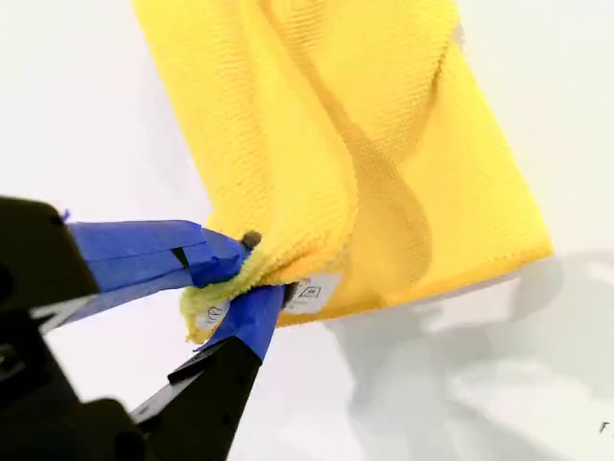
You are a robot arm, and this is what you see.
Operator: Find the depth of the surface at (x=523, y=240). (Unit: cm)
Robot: approximately 16.3 cm
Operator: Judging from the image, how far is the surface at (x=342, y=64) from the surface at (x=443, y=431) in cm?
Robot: approximately 17.3 cm
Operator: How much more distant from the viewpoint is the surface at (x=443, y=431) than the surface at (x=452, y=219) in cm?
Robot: approximately 3.0 cm
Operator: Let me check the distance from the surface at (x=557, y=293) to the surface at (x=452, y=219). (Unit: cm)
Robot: approximately 5.3 cm
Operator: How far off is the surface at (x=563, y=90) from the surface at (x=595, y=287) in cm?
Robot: approximately 7.8 cm
